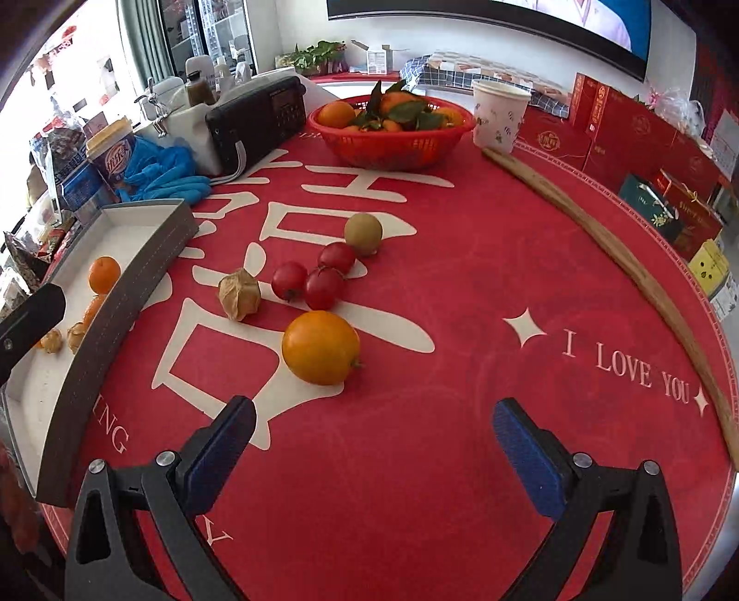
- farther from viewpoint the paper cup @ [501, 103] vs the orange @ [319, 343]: paper cup
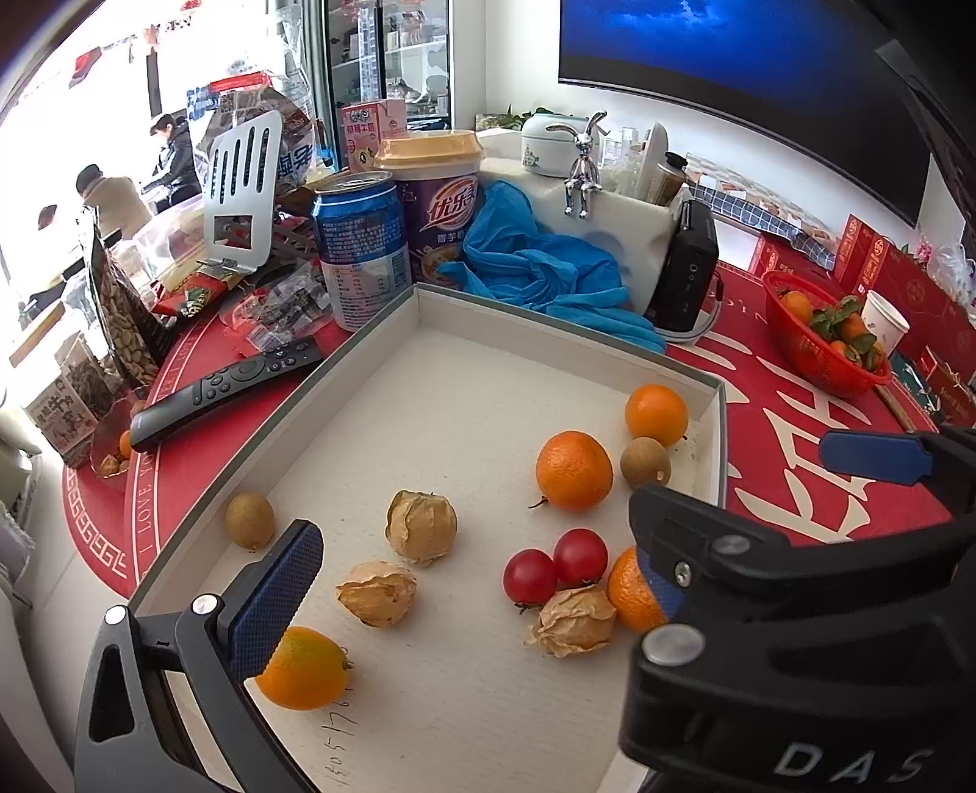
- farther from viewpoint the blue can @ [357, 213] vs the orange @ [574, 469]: blue can
